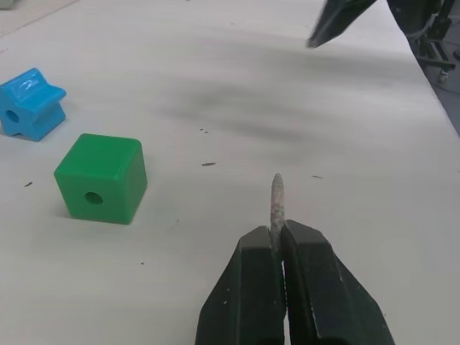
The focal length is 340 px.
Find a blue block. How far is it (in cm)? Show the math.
Pixel: (26, 104)
Edge pixels: (3, 127), (51, 85)
Size in pixels = √((51 - 3)² + (127 - 85)²) = 64 px
Real size ≈ 3.7 cm
Distance = focal length · real size / size in pixels = 340 · 3.7 / 64 = 19.7 cm
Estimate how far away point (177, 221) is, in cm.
16.2
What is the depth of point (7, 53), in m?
0.28
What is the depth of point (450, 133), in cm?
24.7
